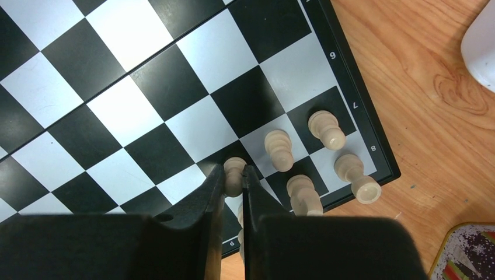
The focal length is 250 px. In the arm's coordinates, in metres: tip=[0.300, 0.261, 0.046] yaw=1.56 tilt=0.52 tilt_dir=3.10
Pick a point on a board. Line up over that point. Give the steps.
Board: pixel (152, 86)
Where the gripper would land: (235, 171)
Error right in the image ≈ -0.045 m
Error up in the image ≈ 0.050 m
Image right, in the arm's axes = (cos(yaw), sin(yaw)) = (cos(1.56), sin(1.56)) = (0.011, 1.000)
Image up, in the arm's axes = (-sin(yaw), cos(yaw)) = (-1.000, 0.011)
Move = error right × image right + error up × image up = -0.045 × (0.011, 1.000) + 0.050 × (-1.000, 0.011) = (-0.050, -0.044) m
Target = tip + move = (0.300, 0.261) + (-0.050, -0.044) = (0.250, 0.217) m
Length of the move = √((-0.050)² + (-0.044)²) = 0.067 m
Lined up before the move (within 0.02 m)? 0.067 ≥ 0.02, so no
